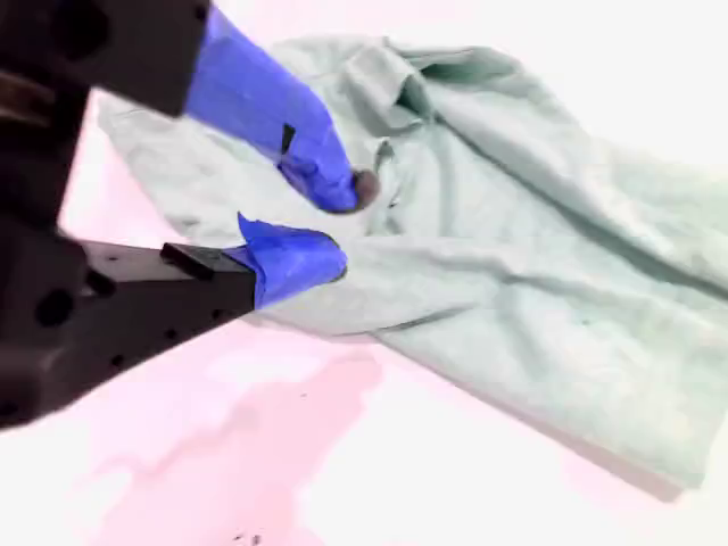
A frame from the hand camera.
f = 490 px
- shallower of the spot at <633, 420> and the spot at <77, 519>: the spot at <633, 420>
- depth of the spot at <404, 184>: 20.7 cm
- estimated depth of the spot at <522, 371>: 17.6 cm
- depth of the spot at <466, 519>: 17.3 cm
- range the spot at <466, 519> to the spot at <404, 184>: 14.0 cm
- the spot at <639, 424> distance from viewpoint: 16.1 cm
